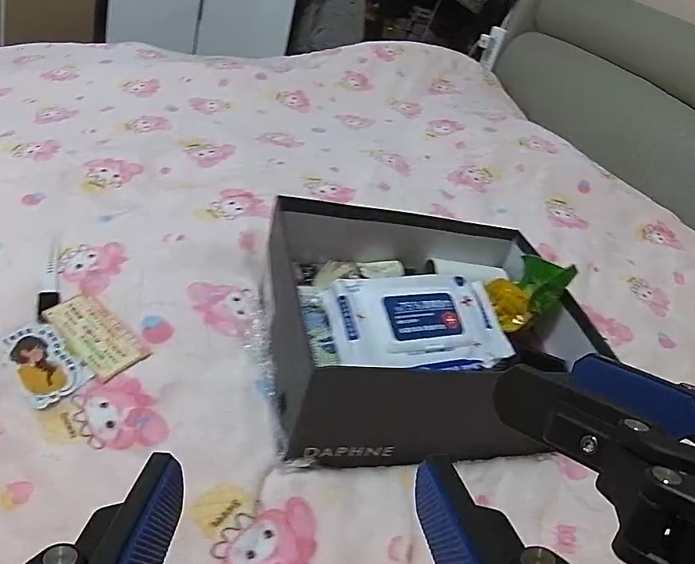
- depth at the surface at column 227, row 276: 50.7cm
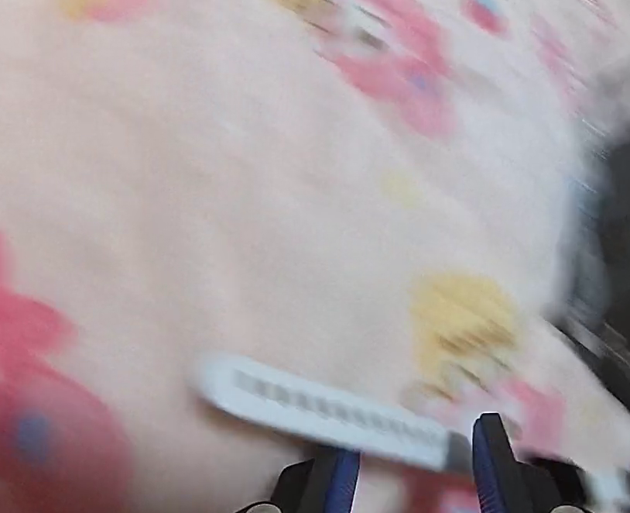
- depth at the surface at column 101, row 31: 11.1cm
